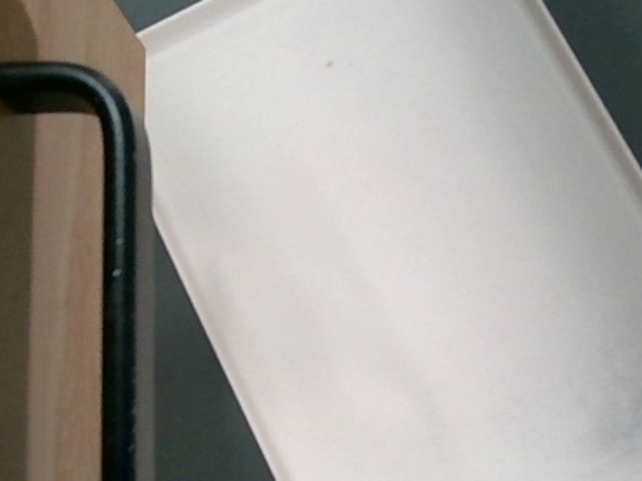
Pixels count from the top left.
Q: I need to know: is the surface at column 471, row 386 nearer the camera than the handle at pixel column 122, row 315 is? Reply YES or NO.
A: NO.
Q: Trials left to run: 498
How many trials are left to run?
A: There are 498 trials left to run.
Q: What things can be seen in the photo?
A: A pale tray-like object, a wooden piece with a black bar on it, and a dark surface.
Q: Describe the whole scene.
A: A pale, shallow tray-like object with raised edges lies at an angle on a dark grey surface. On the left, a light wooden piece with a curved black bar covers part of the view. Nothing sits on the pale object apart from a tiny dark speck and some faint shading.
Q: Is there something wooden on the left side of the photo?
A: Yes, there is.
